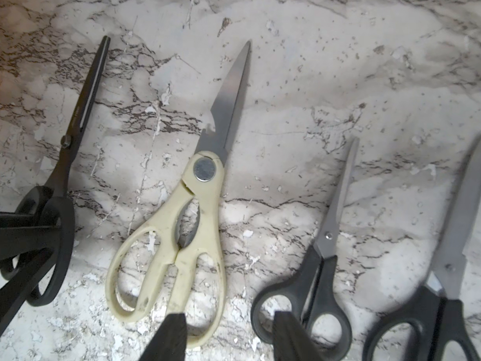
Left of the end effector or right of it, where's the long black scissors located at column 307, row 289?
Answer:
right
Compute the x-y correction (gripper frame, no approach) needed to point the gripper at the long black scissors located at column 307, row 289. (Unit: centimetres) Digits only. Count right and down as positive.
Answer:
[5.4, 4.5]
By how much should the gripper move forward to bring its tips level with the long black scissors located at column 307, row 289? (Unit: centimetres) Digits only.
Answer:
6.0
